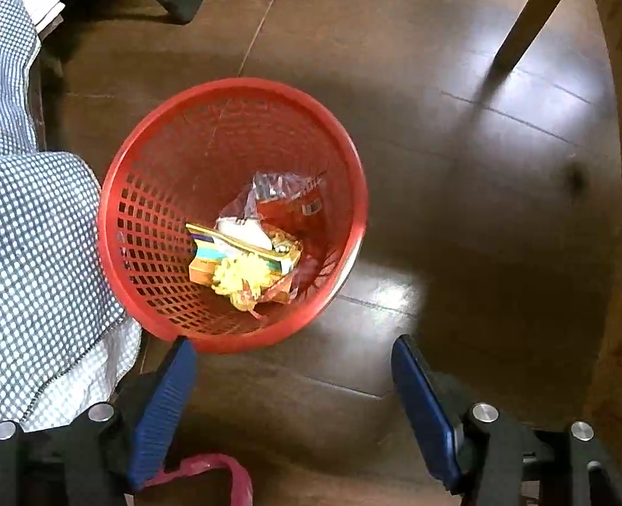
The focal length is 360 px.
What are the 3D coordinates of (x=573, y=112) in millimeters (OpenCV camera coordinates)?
(417, -220, 421)

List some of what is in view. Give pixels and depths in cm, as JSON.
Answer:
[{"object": "red basket", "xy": [155, 202], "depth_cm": 31.3}]

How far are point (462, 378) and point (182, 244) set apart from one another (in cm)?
36.0

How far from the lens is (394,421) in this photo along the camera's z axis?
1.275ft

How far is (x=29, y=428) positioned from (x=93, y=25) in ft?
2.311

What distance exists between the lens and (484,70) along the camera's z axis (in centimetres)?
43.8

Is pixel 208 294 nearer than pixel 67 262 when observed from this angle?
No

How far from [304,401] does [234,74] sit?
44.6cm

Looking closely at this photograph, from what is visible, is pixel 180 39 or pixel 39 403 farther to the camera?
pixel 180 39

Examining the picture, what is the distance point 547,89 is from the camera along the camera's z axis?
1.405ft

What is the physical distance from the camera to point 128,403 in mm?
77

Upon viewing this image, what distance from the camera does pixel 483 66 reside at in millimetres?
439

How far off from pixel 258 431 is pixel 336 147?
1.107 feet

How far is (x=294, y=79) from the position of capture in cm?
45.3

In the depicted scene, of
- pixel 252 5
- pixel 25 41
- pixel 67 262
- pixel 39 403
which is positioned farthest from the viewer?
pixel 252 5

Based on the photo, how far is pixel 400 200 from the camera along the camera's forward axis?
1.387ft

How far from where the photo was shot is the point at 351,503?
1.233 ft

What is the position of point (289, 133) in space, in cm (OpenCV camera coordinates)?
(-1.8, -10.2, 29.2)
